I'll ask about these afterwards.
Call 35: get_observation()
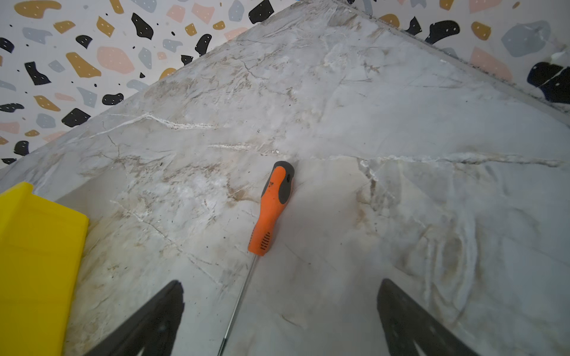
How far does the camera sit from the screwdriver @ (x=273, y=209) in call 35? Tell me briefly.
It's about 176 millimetres away.

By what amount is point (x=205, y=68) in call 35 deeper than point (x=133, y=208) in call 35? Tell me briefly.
About 144 millimetres further away.

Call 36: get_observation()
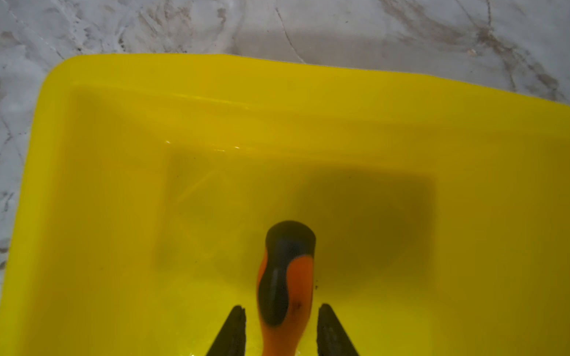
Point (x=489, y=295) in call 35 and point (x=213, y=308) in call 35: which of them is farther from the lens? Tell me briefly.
Point (x=213, y=308) in call 35 is deeper.

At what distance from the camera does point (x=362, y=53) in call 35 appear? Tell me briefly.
Somewhere near 277 millimetres.

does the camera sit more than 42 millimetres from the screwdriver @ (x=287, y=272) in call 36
Yes.

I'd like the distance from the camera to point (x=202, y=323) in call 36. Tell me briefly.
138 millimetres or so.

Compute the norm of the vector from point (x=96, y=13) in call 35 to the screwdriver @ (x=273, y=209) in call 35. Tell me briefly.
508 millimetres

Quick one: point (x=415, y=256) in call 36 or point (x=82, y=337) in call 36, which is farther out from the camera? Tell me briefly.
Point (x=415, y=256) in call 36 is the farther one.

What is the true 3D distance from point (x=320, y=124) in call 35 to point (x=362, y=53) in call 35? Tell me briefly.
It comes to 129 millimetres.

